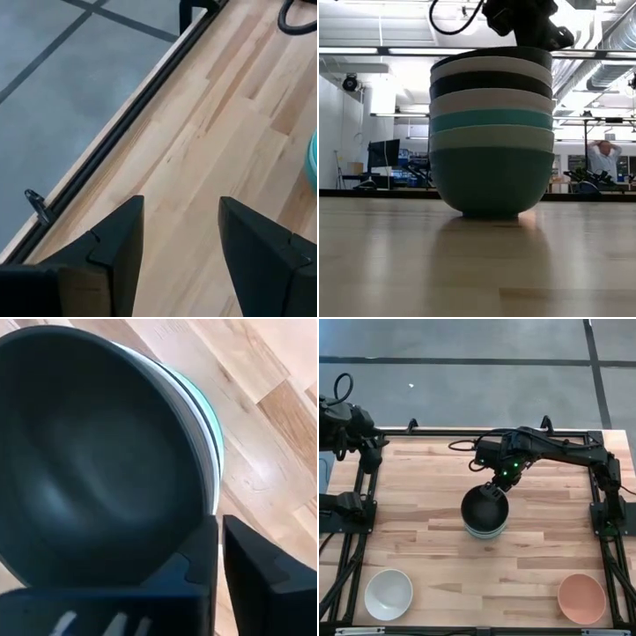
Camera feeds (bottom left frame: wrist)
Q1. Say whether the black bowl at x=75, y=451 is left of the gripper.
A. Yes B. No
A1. A. Yes

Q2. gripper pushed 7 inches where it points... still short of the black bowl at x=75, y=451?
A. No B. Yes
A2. A. No

